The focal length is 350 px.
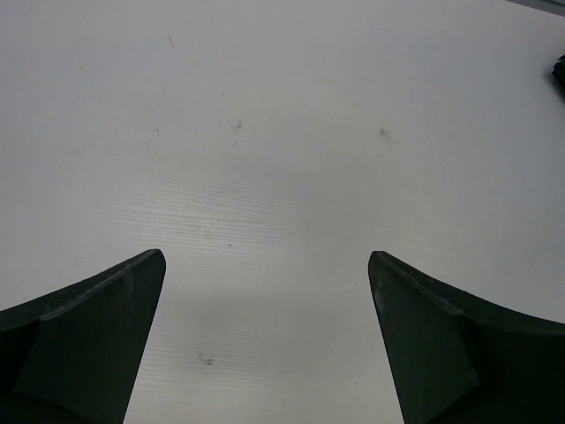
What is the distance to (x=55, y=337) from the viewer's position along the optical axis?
7.8 centimetres

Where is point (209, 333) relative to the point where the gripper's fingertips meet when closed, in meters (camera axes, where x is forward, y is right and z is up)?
(0.229, -0.071, -0.111)

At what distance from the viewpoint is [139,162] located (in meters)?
0.389

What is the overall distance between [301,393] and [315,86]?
1.229ft

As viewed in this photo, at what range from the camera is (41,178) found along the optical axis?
36.6 cm

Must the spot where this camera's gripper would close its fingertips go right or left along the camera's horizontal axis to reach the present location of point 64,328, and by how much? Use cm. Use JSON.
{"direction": "left", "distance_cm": 4.6}

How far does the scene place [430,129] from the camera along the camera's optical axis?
1.549 ft

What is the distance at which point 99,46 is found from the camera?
1.304 ft

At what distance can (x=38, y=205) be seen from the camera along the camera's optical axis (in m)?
0.362

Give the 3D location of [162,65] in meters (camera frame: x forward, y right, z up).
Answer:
(0.409, -0.139, 0.181)

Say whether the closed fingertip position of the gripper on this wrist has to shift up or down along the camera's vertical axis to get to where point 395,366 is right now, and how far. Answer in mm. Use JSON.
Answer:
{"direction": "down", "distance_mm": 34}

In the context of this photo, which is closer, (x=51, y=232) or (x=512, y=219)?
(x=51, y=232)

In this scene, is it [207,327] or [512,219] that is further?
[512,219]

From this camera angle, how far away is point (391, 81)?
470mm

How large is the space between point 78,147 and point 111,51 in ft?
0.397

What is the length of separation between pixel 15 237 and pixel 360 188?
39.1 cm

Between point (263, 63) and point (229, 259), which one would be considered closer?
point (229, 259)

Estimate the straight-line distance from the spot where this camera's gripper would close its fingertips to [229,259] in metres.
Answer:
0.252

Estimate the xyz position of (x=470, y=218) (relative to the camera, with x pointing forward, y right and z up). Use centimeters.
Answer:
(46.5, 25.9, -0.2)

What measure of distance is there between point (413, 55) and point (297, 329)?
1.329 ft

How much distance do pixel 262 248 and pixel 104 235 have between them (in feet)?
0.569

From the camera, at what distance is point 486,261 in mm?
462

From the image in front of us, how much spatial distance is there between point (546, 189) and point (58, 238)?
0.643 meters

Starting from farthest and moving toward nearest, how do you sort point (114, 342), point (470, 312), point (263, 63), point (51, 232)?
point (263, 63) → point (51, 232) → point (114, 342) → point (470, 312)

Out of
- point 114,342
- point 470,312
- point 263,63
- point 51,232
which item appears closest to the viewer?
point 470,312

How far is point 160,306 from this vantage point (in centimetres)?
37.3

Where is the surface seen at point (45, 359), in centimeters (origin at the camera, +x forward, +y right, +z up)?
(7.5, -5.2, -3.1)
